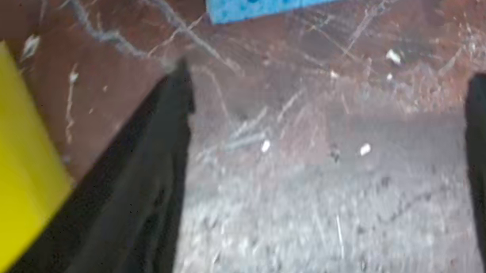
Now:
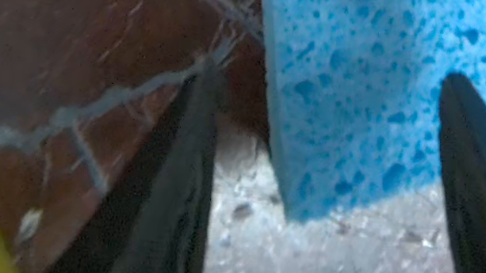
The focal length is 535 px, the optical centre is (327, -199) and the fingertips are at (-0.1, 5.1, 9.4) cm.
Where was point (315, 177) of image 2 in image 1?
out of view
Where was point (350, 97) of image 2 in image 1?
out of view
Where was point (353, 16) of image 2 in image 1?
out of view
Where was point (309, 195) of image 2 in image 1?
[228, 1]
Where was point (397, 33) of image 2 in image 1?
out of view
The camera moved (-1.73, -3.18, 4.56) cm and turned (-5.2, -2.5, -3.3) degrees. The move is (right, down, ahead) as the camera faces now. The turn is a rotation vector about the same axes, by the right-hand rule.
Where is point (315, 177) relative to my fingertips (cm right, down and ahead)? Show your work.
Match in image 1: out of view, so can't triangulate
Estimated depth ≈ 9.8 cm
Right of the camera ≈ -0.2 cm
Down from the camera ≈ 6.4 cm
From the fingertips = (right, down, depth) - fingertips = (-0.2, 6.4, 9.8) - (-0.1, 5.1, 9.4) = (-0.1, 1.3, 0.4) cm
Would closing now pinch that exact spot? maybe
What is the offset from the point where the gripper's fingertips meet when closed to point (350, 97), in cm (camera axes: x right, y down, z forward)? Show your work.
Match in image 1: out of view, so can't triangulate
Estimated depth ≈ 10.1 cm
Right of the camera ≈ 0.4 cm
Down from the camera ≈ 5.3 cm
From the fingertips = (right, down, depth) - fingertips = (0.4, 5.3, 10.1) - (-0.1, 5.1, 9.4) = (0.5, 0.2, 0.7) cm
Would closing now pinch that exact spot? maybe
